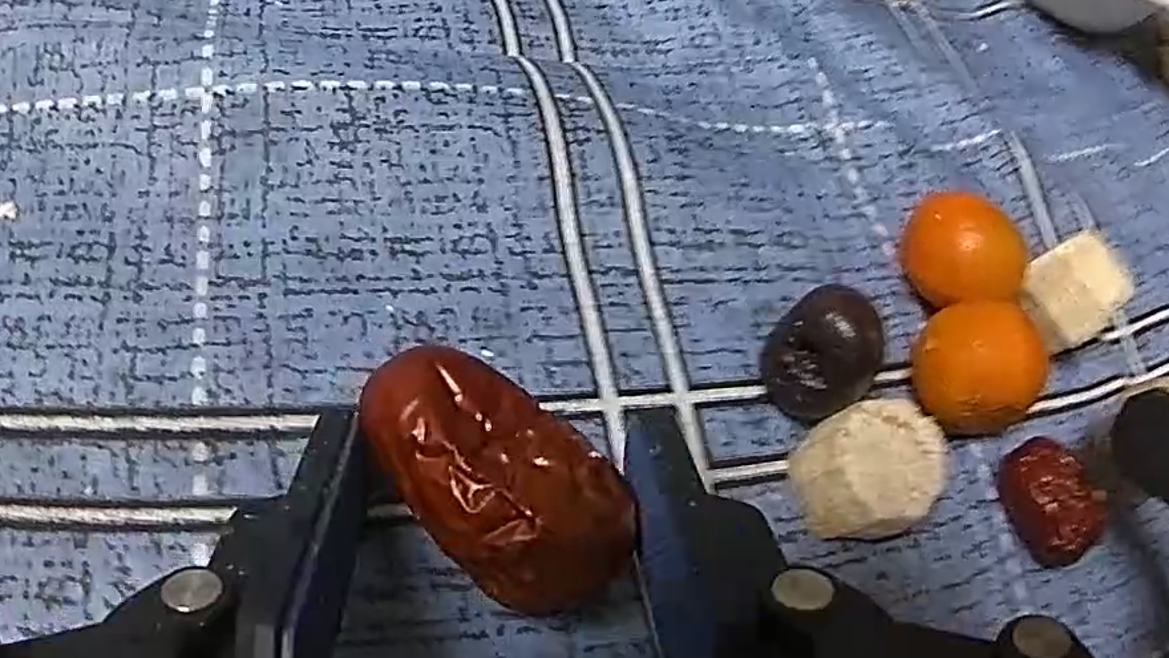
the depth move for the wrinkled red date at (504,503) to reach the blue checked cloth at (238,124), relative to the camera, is farther
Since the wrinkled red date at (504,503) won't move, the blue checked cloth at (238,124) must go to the right in the image to meet it.
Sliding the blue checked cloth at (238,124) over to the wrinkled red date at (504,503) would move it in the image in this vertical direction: down.
